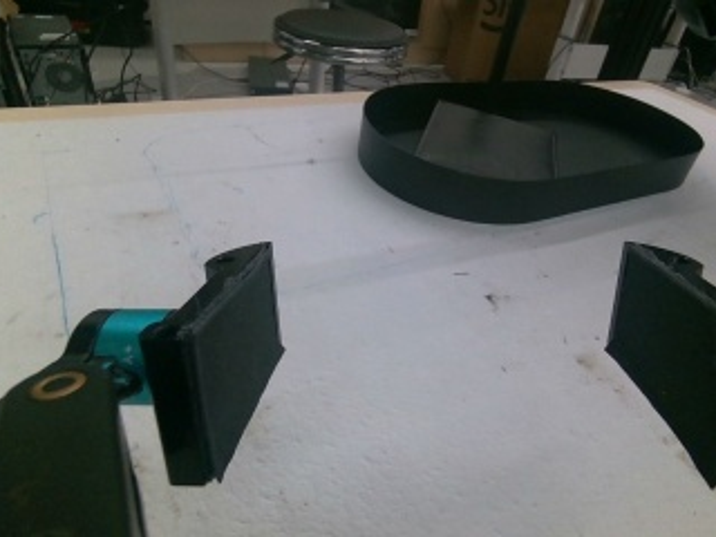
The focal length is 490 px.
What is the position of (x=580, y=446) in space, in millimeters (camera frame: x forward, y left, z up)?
(169, -81, -65)

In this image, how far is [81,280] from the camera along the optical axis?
0.21 metres

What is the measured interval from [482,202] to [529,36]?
7.732 ft

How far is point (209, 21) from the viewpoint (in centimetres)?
162.5

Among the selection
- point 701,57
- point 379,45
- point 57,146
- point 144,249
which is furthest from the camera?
point 701,57

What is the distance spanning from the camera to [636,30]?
1296mm

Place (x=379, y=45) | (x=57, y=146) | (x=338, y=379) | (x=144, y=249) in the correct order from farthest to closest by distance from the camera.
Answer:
(x=379, y=45), (x=57, y=146), (x=144, y=249), (x=338, y=379)

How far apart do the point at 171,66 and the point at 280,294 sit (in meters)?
1.68

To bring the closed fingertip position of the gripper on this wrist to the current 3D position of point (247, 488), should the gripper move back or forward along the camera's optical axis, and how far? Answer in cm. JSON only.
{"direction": "forward", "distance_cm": 3.7}

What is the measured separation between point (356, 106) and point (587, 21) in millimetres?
2049

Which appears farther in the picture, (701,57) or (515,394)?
(701,57)

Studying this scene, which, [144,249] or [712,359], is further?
[144,249]

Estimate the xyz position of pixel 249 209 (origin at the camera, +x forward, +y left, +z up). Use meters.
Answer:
(0.269, 0.058, 0.032)

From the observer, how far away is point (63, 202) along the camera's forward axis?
254 mm

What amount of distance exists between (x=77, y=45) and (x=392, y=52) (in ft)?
2.85

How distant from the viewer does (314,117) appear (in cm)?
38.1

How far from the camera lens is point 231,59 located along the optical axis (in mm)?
2323

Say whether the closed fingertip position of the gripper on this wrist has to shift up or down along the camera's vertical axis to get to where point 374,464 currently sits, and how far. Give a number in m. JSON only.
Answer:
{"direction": "down", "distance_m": 0.057}

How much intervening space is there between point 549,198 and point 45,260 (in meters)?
0.26

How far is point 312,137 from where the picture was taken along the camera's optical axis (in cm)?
35.1

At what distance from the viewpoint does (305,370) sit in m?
0.18

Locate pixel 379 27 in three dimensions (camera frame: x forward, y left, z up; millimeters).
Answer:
(1141, -52, 570)

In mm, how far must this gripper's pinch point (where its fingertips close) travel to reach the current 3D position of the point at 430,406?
80

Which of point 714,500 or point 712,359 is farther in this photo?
point 714,500

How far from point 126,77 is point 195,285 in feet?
6.74

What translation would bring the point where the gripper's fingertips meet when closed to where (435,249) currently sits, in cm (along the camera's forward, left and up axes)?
(14.7, -2.1, 1.7)

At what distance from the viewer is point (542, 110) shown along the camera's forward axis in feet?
1.45
